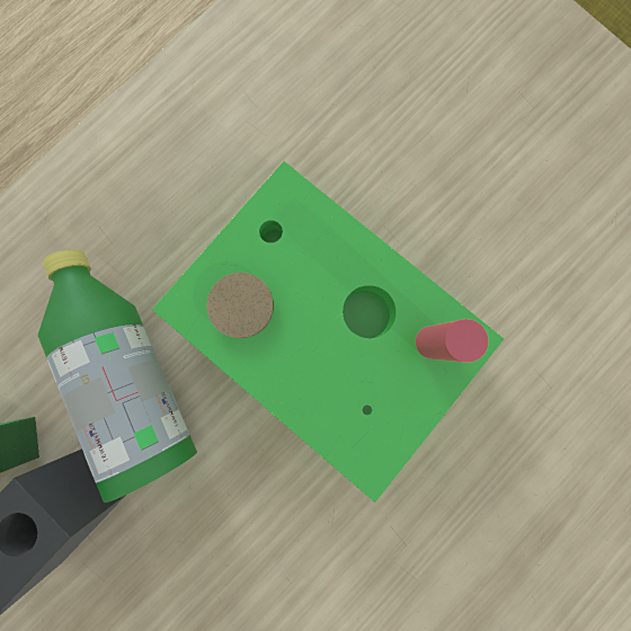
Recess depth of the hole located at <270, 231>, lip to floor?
2.1 centimetres
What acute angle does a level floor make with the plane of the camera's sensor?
5 deg
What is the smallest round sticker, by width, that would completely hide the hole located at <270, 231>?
1.8 centimetres
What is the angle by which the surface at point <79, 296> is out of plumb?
50 deg
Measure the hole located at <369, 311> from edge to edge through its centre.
3.9 centimetres
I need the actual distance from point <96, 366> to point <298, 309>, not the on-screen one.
14.6 centimetres
